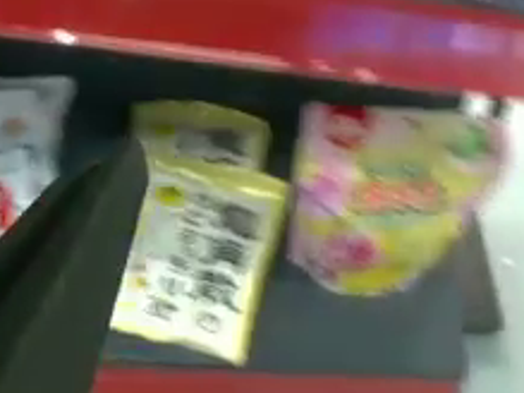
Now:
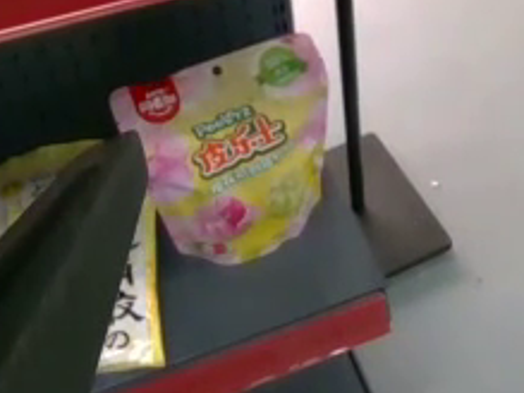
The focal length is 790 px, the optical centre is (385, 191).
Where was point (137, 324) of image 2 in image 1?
[231, 315]
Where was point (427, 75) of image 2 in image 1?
out of view
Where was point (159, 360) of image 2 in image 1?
[238, 358]
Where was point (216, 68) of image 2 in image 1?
[413, 121]
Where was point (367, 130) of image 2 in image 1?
hidden
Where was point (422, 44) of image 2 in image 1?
out of view
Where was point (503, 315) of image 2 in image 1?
out of view
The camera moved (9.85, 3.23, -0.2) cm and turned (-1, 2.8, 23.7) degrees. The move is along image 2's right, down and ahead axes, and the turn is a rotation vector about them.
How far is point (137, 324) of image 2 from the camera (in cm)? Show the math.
In image 1: (231, 315)
Lens distortion: small
Without the rotation = (231, 315) rotated by (1, -2.8, -23.7) degrees = (253, 362)
Parallax in x = 253 - 137 = 116 px
Pixels from centre = 253 - 385 = -132 px
Depth = (focal length * move right - pixels from centre * move ahead) / parallax = (790 * 9.85 - (-132) * (-0.2)) / 116 = (7781.5 - 26.4) / 116 = 7755.1 / 116 = 66.9 cm
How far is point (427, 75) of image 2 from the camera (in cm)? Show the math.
In image 1: out of view, so can't triangulate
Depth ~ 156.3 cm
